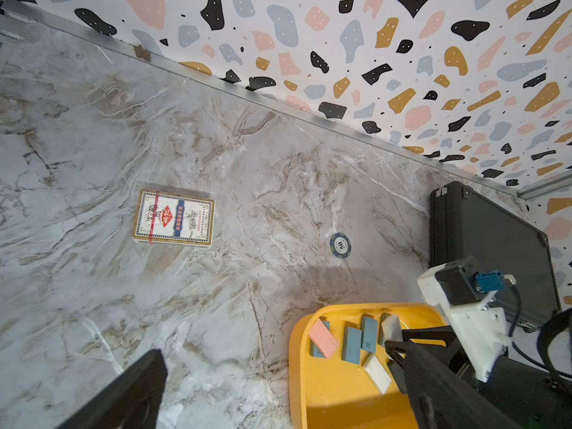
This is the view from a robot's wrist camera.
[request] What's the distance to the point at (x=520, y=227) from the camera position, in m? Round it. Digits only.
[reply] 0.51
[request] What's the distance to the point at (x=426, y=108) from the camera position, in m? Round it. Digits only.
[reply] 0.47
[request] What's the distance to the point at (x=460, y=369) from the camera position, in m? Round it. Digits only.
[reply] 0.22
[request] What's the distance to the point at (x=485, y=75) from the camera position, in m? Round it. Digits only.
[reply] 0.41
[request] What's the distance to the point at (x=323, y=131) from the camera position, in m? Round it. Digits only.
[reply] 0.47
